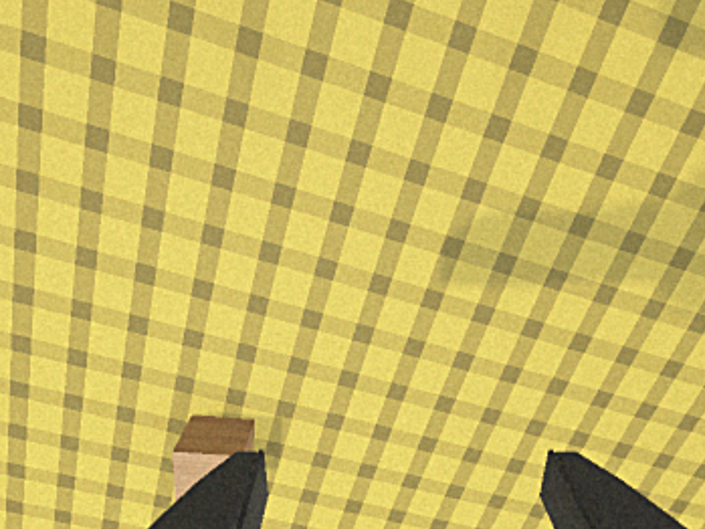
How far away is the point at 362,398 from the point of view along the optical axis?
255 mm

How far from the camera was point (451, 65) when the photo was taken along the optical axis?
0.709 ft

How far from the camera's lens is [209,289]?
240mm

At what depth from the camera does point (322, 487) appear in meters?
0.269

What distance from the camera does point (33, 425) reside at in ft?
0.848

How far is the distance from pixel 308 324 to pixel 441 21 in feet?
0.438

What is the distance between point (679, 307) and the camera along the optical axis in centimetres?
24.2

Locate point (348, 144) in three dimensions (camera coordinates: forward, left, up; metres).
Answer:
(0.224, 0.001, 0.047)

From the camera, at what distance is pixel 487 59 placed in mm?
216

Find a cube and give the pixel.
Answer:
(209, 447)

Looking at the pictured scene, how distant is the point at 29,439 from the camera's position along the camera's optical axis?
26.1cm

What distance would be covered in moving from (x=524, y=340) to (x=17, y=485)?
276mm

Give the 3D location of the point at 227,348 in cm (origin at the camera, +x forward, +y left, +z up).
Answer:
(24.7, 6.0, -4.1)
